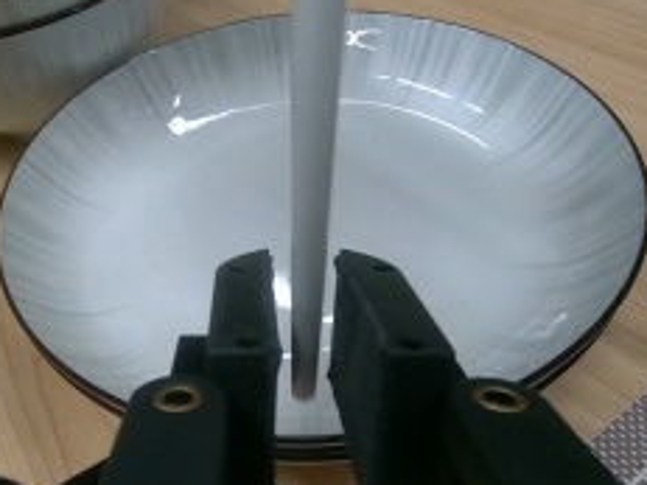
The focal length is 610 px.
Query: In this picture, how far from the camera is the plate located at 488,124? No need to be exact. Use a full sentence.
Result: The plate located at 488,124 has a depth from the camera of 22 centimeters.
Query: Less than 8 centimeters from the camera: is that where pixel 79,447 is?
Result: No.
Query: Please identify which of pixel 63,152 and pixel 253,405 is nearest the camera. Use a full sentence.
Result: Of pixel 63,152 and pixel 253,405, the camera is closer to pixel 253,405.
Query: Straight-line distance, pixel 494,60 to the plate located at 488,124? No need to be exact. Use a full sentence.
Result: Taking depth into account, pixel 494,60 and the plate located at 488,124 are 2 centimeters apart.
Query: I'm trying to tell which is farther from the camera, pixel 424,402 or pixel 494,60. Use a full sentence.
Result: Of the two, pixel 424,402 and pixel 494,60, the farther is pixel 494,60.
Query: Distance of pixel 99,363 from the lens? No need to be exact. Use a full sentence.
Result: Looking through the camera, pixel 99,363 is about 15 centimeters away.
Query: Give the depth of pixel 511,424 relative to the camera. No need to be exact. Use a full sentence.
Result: Pixel 511,424 appears at a camera distance of 7 centimeters.
